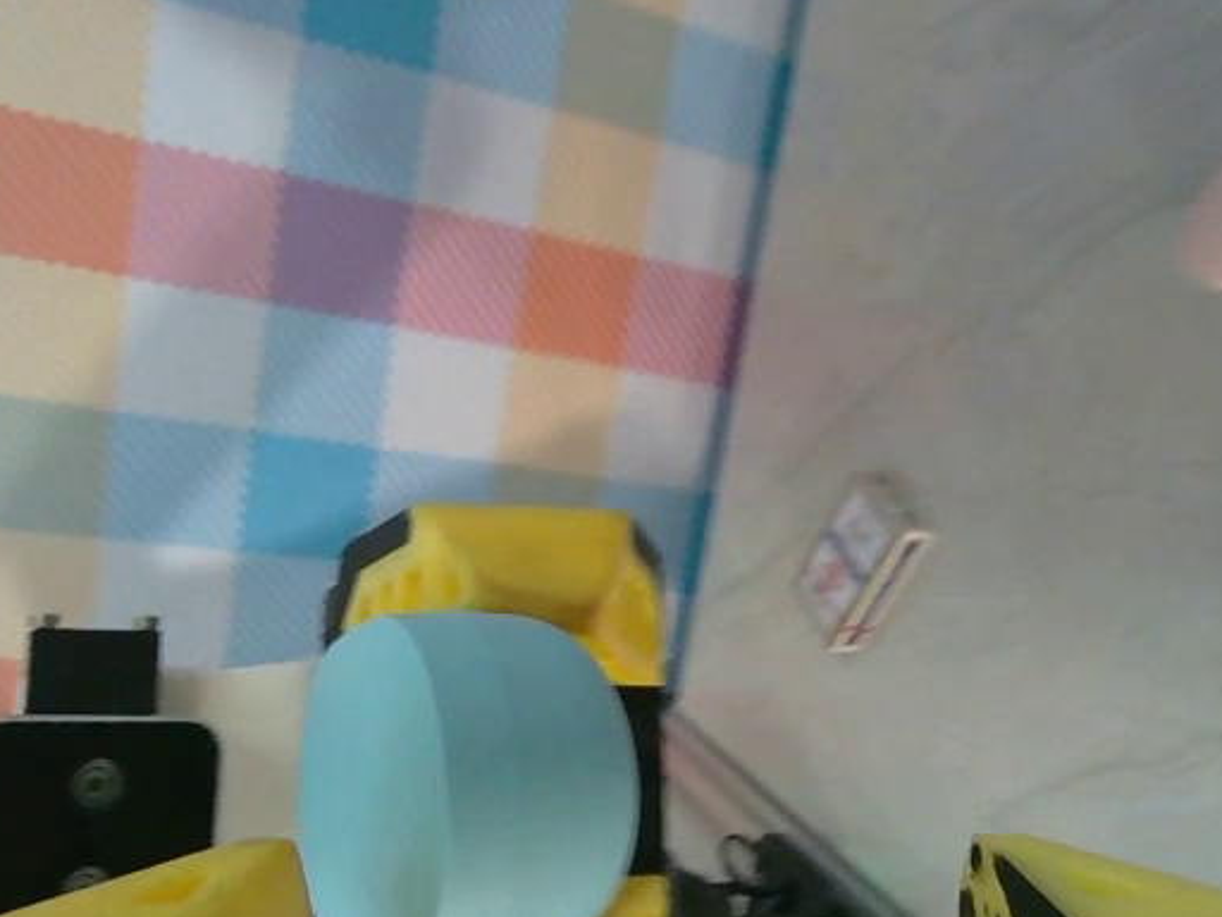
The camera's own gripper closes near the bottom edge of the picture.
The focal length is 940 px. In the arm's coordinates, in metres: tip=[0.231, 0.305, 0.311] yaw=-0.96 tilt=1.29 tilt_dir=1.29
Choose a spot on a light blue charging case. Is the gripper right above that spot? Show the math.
Light blue charging case: pixel (473, 791)
Going straight down, the gripper lands at: (631, 884)
Error right in the picture ~ -0.001 m
Error up in the picture ~ 0.008 m
Picture right, in the arm's axes = (cos(yaw), sin(yaw)) = (cos(-0.96), sin(-0.96)) = (0.574, -0.819)
Picture up, in the arm's axes = (-sin(yaw), cos(yaw)) = (0.819, 0.574)
Move = error right * picture right + error up * picture up = -0.001 * (0.574, -0.819) + 0.008 * (0.819, 0.574) = (0.006, 0.005) m
New position = tip + move = (0.231, 0.305) + (0.006, 0.005) = (0.237, 0.310) m
Distance to move = sqrt(0.006**2 + 0.005**2) = 0.008 m
Lined up (within 0.02 m)? 0.008 < 0.02, so yes
